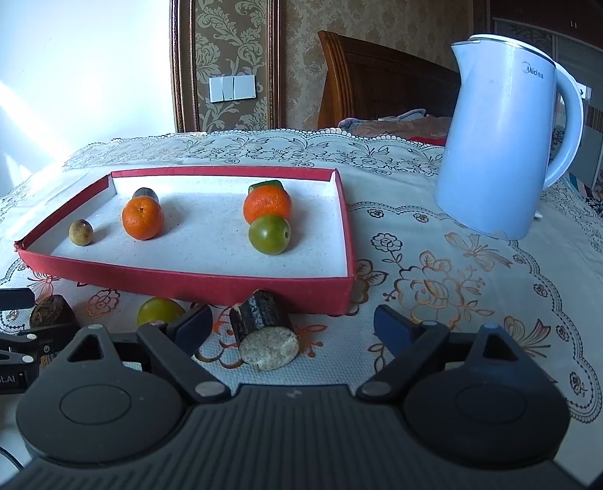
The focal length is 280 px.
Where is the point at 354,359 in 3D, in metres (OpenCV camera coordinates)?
(0.032, 0.069, 0.159)

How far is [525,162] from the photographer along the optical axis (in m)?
0.231

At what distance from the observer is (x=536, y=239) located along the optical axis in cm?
27.4

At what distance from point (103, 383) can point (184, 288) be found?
5.14 inches

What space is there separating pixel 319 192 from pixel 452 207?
0.541 feet

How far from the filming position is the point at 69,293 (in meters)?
0.184

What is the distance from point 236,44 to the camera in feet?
2.569

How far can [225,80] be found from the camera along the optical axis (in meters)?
0.826

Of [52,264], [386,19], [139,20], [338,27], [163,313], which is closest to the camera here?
[163,313]

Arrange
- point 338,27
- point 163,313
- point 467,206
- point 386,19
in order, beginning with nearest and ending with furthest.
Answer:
point 163,313 < point 467,206 < point 338,27 < point 386,19

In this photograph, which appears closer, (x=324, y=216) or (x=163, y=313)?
(x=163, y=313)

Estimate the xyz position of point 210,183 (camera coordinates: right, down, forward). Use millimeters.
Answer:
(-112, -75, 331)

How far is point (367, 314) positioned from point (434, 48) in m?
2.116

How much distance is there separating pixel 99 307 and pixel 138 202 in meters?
0.109

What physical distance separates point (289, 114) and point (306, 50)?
11.89 inches

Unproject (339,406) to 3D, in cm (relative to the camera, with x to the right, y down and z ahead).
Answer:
(0.8, 3.4, 5.2)

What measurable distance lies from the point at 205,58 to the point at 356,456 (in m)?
1.015

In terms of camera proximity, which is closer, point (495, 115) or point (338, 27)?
point (495, 115)

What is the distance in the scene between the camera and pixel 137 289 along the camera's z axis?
0.605ft

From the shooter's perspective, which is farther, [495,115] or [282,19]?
[282,19]

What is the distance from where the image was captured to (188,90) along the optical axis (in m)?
0.769

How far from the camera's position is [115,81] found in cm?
65.4

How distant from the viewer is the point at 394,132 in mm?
1001
